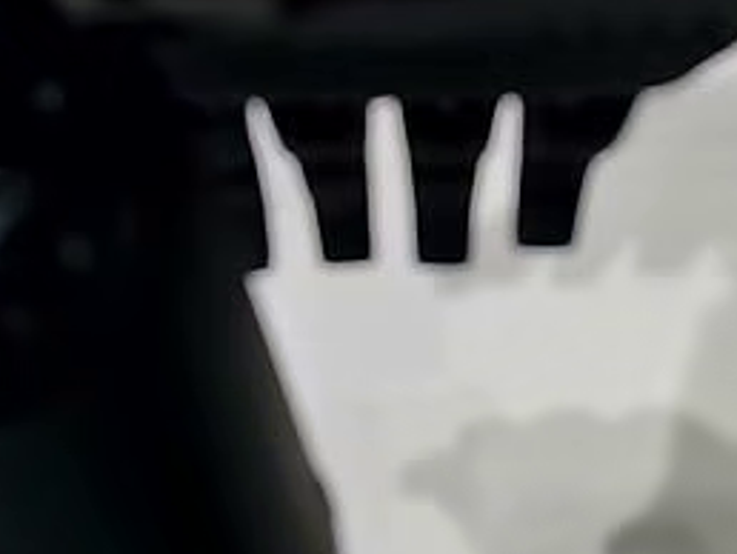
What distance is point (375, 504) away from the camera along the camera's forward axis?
0.314 meters

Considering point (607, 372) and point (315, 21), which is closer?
point (315, 21)

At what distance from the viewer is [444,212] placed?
14.4 cm

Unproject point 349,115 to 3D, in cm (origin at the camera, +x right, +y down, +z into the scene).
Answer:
(-0.2, -2.2, 11.6)

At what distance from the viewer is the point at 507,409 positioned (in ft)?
0.962

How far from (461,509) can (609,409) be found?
6.2cm

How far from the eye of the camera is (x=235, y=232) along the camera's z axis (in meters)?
0.079

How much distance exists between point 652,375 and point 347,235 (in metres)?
0.157

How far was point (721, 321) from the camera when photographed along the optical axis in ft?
0.855

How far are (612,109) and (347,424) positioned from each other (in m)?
0.228

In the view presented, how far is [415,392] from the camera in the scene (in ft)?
1.035

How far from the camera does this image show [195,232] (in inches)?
2.90

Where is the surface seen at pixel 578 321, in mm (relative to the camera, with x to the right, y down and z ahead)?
(71, 15, 286)

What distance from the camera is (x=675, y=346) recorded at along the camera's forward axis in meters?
0.267

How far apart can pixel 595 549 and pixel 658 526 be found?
21mm

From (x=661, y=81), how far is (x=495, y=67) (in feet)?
0.051

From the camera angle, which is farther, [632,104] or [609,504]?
[609,504]

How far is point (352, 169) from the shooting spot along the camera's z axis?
13.2cm

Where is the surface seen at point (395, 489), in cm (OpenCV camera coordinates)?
(1.0, 7.6, 31.0)

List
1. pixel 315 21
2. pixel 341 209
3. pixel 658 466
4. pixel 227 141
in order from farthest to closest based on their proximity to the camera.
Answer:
pixel 658 466
pixel 341 209
pixel 227 141
pixel 315 21

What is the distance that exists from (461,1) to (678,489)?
0.751 feet

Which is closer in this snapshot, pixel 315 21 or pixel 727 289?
pixel 315 21

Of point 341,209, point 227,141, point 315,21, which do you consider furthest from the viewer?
point 341,209
